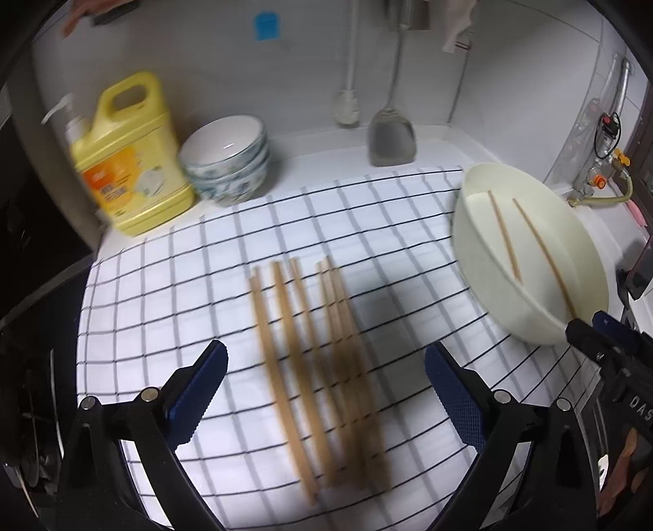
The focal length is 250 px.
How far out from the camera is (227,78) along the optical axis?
0.25 metres

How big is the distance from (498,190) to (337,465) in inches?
17.53

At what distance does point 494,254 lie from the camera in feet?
0.65

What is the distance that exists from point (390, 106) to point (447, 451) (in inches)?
18.44

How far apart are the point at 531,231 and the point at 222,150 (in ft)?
1.56

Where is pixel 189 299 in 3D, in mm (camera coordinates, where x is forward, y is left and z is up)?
(250, 152, -29)

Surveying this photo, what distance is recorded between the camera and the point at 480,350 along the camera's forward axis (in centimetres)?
22.8

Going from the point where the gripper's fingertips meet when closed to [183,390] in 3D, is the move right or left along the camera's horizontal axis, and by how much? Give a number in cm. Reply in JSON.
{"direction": "left", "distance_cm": 4.8}

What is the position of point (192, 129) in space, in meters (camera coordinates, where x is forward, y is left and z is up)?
(0.290, 0.200, 0.214)

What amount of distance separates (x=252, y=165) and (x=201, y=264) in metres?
0.13

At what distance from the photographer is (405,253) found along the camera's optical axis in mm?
293

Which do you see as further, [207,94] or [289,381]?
[207,94]

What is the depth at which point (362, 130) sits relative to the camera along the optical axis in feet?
1.32

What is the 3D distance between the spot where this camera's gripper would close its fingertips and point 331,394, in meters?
0.10

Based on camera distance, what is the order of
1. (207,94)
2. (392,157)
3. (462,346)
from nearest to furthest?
(462,346) < (207,94) < (392,157)

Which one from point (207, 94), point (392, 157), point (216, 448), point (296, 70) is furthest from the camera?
point (392, 157)

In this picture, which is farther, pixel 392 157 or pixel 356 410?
pixel 392 157

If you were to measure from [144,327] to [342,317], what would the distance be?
0.743ft

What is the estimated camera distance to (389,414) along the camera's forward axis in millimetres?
196

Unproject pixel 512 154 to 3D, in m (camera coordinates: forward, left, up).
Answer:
(0.348, -0.365, 0.233)

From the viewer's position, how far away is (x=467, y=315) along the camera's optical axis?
0.25 metres

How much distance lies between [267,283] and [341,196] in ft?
0.51

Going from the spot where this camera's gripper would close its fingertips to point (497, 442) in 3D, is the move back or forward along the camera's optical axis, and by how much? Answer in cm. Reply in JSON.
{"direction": "back", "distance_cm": 8.7}

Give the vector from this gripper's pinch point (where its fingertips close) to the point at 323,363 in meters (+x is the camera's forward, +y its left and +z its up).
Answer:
(0.091, 0.002, -0.049)

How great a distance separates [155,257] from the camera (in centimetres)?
26.9

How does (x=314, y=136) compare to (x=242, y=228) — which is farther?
(x=314, y=136)

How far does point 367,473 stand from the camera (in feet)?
0.54
